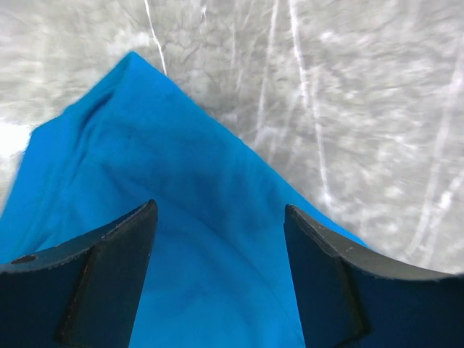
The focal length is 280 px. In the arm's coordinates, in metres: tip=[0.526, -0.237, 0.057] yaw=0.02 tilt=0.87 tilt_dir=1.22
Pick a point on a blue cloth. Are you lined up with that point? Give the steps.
Blue cloth: pixel (134, 143)
Spot straight below the gripper: (201, 199)
Offset right in the picture ~ -0.040 m
Offset up in the picture ~ 0.035 m
Picture right, in the arm's axes = (cos(yaw), sin(yaw)) = (cos(0.02), sin(0.02)) = (1.000, 0.020)
Picture up, in the arm's axes = (-sin(yaw), cos(yaw)) = (-0.020, 1.000)
Move = offset right * picture right + offset up * picture up = -0.040 * (1.000, 0.020) + 0.035 * (-0.020, 1.000) = (-0.041, 0.034) m
Target = tip + move = (0.526, -0.237) + (-0.041, 0.034) = (0.485, -0.203) m
Length of the move = sqrt((-0.041)**2 + 0.034**2) = 0.053 m
Lined up (within 0.02 m)? 0.053 >= 0.02, so no
